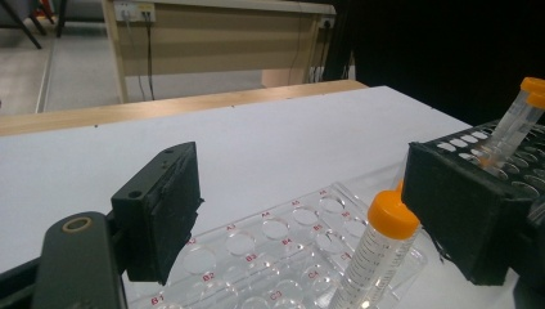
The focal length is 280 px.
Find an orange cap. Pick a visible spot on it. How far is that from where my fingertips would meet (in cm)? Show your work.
Where the fingertips would meet: pixel (297, 159), depth ≈ 11.2 cm
Orange cap: pixel (392, 219), depth ≈ 11.6 cm
Forward = object depth - fingertip depth = 11.6 - 11.2 = 0.4 cm
Right of the fingertips ≈ 4.0 cm
Down from the fingertips ≈ 2.5 cm
Distance = √(forward² + right² + down²) = √(0.4² + 4.0² + 2.5²) = 4.7 cm
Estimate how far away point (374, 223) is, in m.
0.12
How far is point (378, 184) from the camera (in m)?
0.34
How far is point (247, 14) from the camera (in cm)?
155.9
